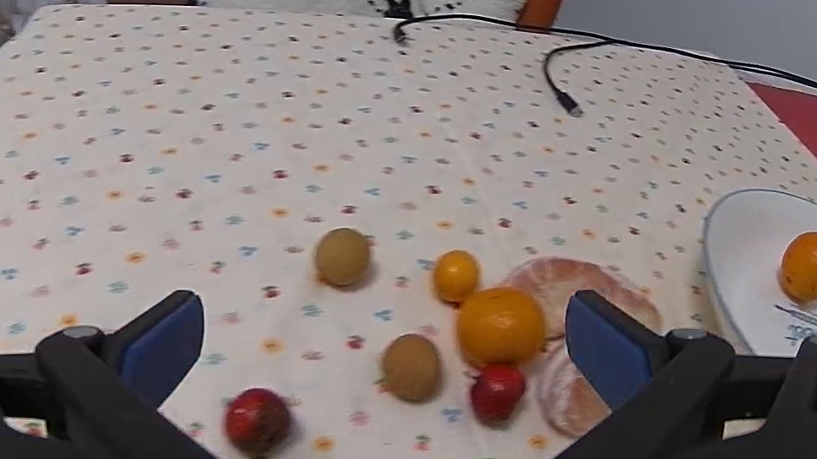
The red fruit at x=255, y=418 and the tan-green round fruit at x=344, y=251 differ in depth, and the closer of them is the red fruit.
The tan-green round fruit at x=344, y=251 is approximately 2.5 centimeters in width.
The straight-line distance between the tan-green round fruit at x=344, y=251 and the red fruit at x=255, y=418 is 9.8 centimeters.
